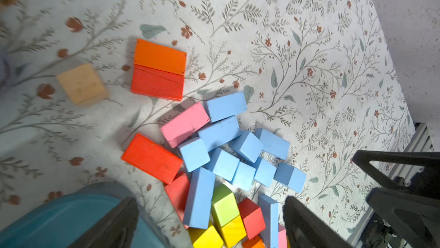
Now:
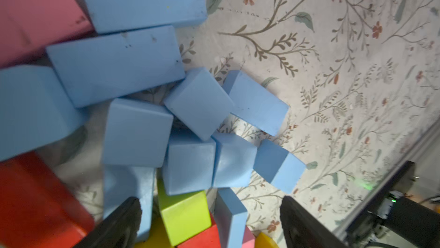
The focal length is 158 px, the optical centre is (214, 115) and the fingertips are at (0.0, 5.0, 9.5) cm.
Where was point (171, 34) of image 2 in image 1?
[235, 118]
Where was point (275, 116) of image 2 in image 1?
[282, 148]
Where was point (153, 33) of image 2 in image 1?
[229, 119]
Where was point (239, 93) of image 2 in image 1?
[263, 138]
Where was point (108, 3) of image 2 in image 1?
[215, 112]
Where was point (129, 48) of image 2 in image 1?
[222, 127]
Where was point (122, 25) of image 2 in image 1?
[219, 118]
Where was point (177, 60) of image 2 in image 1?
[238, 128]
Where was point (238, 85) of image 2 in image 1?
[263, 135]
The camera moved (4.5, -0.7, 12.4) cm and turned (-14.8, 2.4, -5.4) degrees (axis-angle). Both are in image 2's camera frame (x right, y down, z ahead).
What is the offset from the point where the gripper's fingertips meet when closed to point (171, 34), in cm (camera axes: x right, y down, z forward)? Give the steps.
Match in image 1: (235, 118)
Lens distortion: small
With the camera's turn undone = (235, 118) rotated by (14.8, -2.4, 5.4) degrees = (230, 78)
Disparity in x = 230 - 171 = 59 px
Pixels from centre = 230 - 214 = 16 px
Depth = (focal length * move right - pixels from centre * move ahead) / disparity = (158 * 4.5 - 16 * 12.4) / 59 = (711 - 198.4) / 59 = 512.6 / 59 = 8.7 cm
Right of the camera ≈ -2.3 cm
Down from the camera ≈ -4.2 cm
From the fingertips = (right, down, depth) - fingertips = (-2.3, -4.2, 8.7) - (0.0, 5.0, 9.5) = (-2.3, -9.2, -0.8) cm
Between the fingers? no
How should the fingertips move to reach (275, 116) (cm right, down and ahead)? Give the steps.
Match in image 1: (282, 148)
Lens distortion: small
With the camera's turn undone = (282, 148) rotated by (14.8, -2.4, 5.4) degrees = (271, 112)
Disparity in x = 271 - 275 = -4 px, too small to triangulate
Depth ≈ 13.2 cm
Right of the camera = (x - centre x) * depth / focal length = (275 - 214) * 13.2 / 158 = 5.1 cm
Down from the camera = (y - centre y) * depth / focal length = (116 - 115) * 13.2 / 158 = 0.1 cm
From the fingertips = (right, down, depth) - fingertips = (5.1, 0.1, 13.2) - (0.0, 5.0, 9.5) = (5.1, -4.9, 3.7) cm
Between the fingers? no
